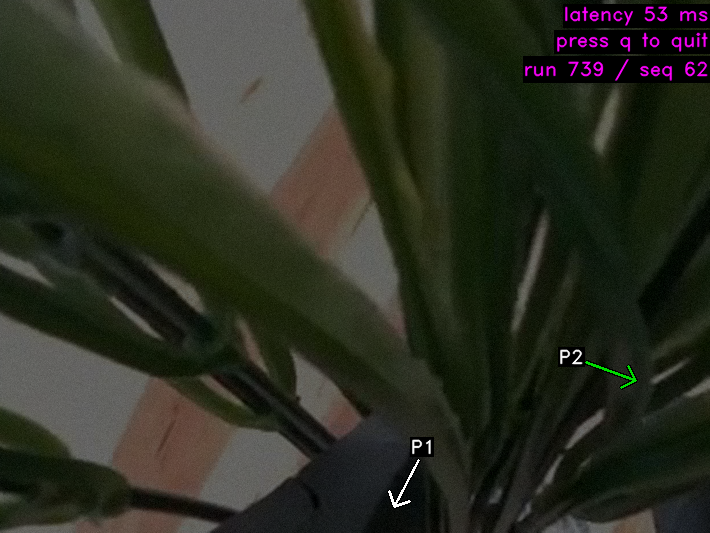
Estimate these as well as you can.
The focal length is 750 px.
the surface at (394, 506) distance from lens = 0.071 metres.
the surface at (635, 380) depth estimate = 0.085 metres.
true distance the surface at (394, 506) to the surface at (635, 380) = 0.034 metres.
